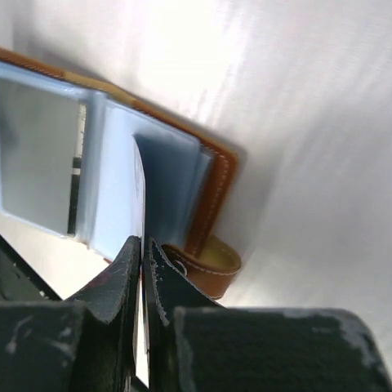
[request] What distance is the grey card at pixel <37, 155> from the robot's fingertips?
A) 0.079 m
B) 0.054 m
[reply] A)
